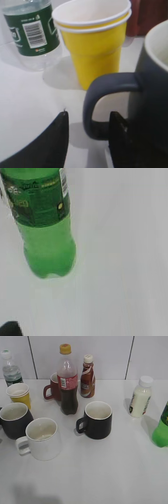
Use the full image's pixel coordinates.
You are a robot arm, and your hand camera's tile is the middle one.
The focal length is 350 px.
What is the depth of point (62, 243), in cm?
37.2
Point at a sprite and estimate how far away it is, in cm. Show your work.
Pixel: (35, 201)
Opposite edges: (7, 203), (67, 185)
Apparent size = √((67 - 7)² + (203 - 185)²) = 63 px
Actual size ≈ 5.6 cm
Distance = focal length × actual size / apparent size = 350 × 5.6 / 63 = 31.1 cm
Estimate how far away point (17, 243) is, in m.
0.46
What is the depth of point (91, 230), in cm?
47.0
